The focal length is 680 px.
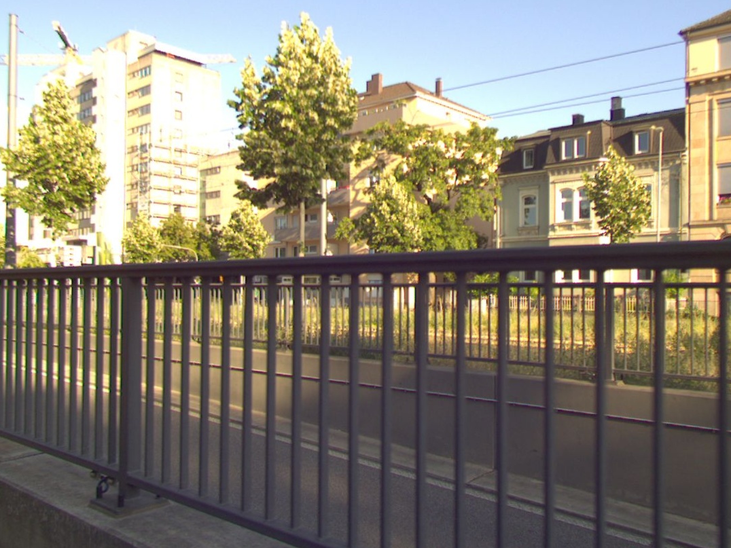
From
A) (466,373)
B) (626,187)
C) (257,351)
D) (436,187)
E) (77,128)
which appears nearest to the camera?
(466,373)

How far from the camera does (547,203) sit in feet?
144

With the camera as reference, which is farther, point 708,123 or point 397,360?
point 708,123

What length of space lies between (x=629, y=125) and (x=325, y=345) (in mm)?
37414

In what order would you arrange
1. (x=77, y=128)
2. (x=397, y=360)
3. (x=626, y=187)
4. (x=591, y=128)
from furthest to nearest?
(x=591, y=128)
(x=626, y=187)
(x=77, y=128)
(x=397, y=360)

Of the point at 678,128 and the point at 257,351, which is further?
the point at 678,128

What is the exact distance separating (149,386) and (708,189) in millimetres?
35961

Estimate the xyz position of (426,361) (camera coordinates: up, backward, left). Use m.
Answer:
(-1.09, -8.70, -0.78)

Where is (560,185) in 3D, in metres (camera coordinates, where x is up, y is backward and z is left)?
(5.50, -43.26, -12.48)

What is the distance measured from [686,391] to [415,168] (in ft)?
126

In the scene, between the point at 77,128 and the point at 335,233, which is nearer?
the point at 77,128

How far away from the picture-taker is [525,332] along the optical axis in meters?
21.2

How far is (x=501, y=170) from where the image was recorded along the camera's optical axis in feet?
156

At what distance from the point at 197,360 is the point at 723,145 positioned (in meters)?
36.4

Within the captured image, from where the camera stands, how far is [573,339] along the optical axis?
62.3ft

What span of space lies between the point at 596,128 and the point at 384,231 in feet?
67.5

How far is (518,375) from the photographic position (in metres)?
7.76

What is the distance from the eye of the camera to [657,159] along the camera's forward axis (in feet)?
132

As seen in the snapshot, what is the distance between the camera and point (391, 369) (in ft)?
27.8

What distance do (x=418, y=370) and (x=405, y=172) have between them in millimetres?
45105

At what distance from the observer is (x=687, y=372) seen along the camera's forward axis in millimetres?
7778

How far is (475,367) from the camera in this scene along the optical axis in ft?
28.5

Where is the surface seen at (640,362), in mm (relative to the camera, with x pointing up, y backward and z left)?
(-963, -7533, -3062)
